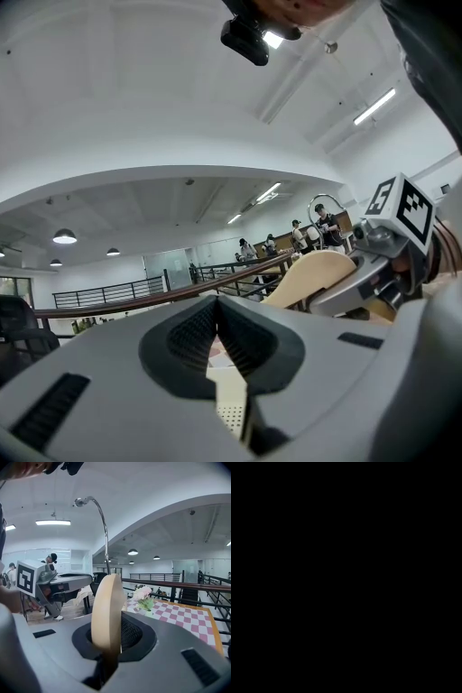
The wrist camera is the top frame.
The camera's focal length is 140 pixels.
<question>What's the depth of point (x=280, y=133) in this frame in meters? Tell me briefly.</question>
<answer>I'd say 2.46 m.</answer>
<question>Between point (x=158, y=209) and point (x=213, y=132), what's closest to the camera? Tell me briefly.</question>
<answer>Point (x=213, y=132), I think.</answer>
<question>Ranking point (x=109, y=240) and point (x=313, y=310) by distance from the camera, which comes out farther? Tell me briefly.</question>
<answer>Point (x=109, y=240) is farther.</answer>
